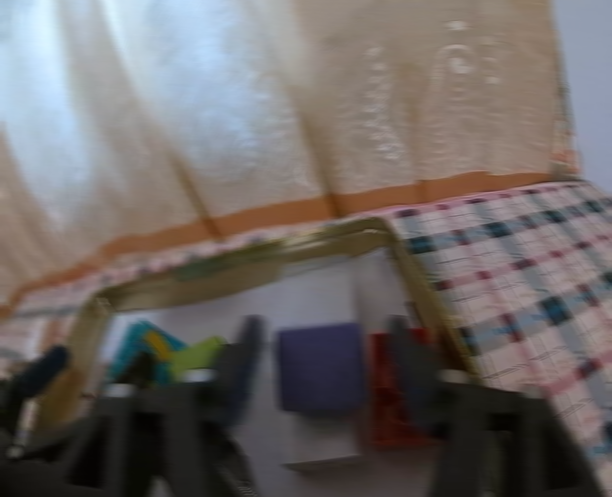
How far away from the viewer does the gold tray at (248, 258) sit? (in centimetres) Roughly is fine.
22 cm
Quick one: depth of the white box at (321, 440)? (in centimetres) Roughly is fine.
11 cm
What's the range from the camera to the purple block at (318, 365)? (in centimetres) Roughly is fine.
12 cm
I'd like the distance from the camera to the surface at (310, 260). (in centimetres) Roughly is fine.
22 cm
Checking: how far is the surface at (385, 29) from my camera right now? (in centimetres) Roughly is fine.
19 cm
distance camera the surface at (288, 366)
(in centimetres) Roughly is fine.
12 cm
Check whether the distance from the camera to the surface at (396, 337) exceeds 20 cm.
no
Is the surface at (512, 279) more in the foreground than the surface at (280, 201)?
yes
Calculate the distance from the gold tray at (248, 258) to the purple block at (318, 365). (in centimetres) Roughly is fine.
13 cm
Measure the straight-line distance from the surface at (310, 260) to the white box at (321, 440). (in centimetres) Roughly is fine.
14 cm
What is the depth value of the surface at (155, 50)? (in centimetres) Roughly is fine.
20 cm
